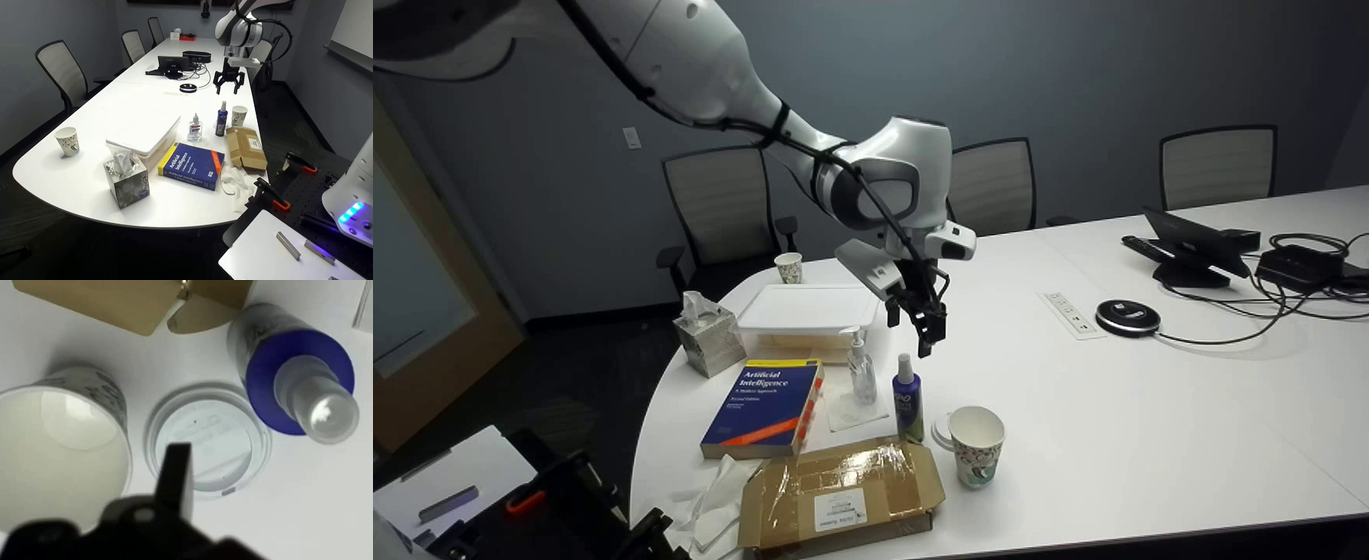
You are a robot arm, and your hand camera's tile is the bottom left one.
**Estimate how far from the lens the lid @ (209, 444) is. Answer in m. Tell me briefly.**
0.383 meters.

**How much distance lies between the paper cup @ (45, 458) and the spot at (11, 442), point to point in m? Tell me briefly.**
Close to 0.040 meters.

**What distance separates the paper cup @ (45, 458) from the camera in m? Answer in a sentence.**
It's roughly 0.350 meters from the lens.

